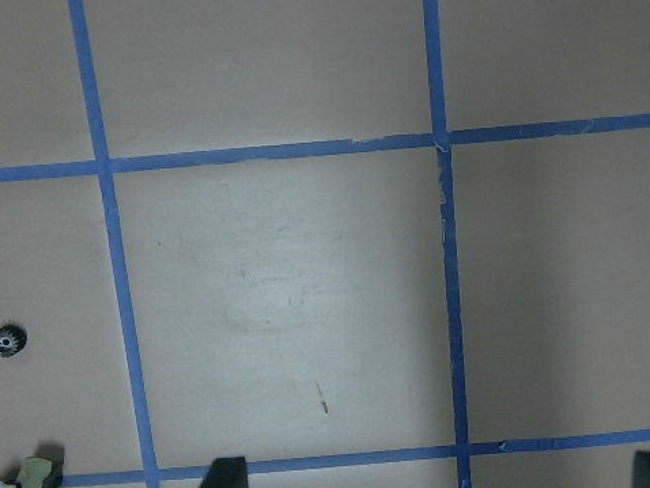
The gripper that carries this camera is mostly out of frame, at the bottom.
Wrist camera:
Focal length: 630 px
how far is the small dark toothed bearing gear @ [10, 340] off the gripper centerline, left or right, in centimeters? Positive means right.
-29.0
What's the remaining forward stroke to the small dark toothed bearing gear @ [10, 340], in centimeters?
29.4
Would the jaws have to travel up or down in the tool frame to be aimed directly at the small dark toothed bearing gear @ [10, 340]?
down
